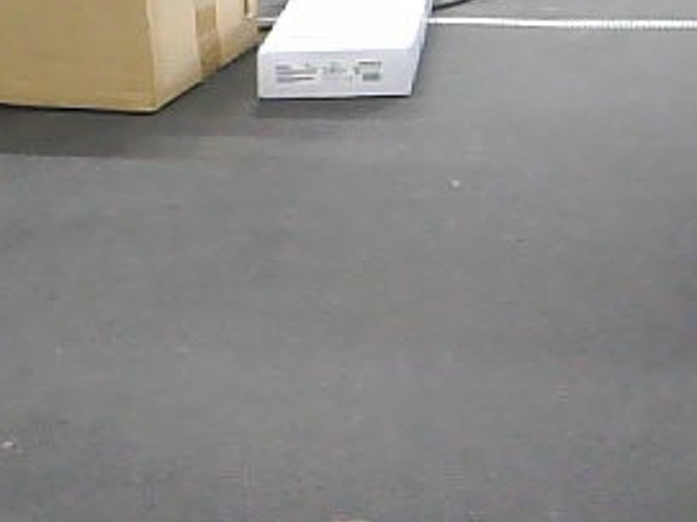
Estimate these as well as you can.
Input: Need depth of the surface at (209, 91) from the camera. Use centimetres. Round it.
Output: Its depth is about 117 centimeters.
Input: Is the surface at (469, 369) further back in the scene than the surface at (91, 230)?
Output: No.
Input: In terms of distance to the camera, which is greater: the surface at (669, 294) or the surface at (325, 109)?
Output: The surface at (325, 109) is further.
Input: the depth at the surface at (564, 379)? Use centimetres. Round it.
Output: I'd estimate 66 centimeters.
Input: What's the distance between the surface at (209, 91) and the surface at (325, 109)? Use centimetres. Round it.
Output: Estimated: 13 centimeters.
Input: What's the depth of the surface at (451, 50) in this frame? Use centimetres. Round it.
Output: 126 centimeters, roughly.
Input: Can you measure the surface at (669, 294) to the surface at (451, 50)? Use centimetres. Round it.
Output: I get 57 centimeters.
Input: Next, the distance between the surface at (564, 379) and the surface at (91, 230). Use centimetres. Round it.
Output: I'd say 38 centimeters.
